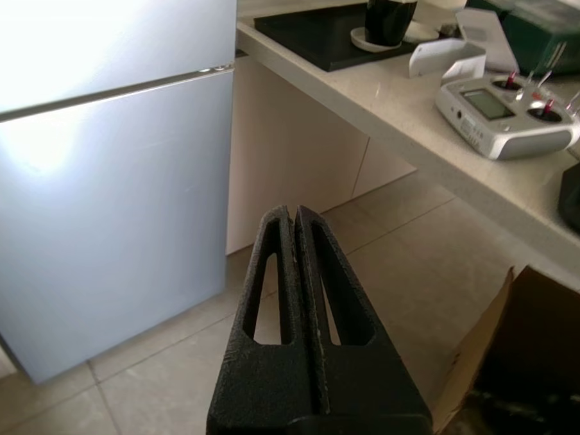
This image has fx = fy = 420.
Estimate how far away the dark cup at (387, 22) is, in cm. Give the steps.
True size ≈ 8.1 cm
Edge pixels: (365, 22), (408, 23)
Size in the image = sqrt((408 - 365)^2 + (23 - 22)^2) = 43 px
Depth = focal length * true size / size in the image = 420 * 8.1 / 43 = 79.1 cm
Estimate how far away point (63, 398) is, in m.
1.125
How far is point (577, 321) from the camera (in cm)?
106.1
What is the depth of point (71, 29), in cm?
64.4
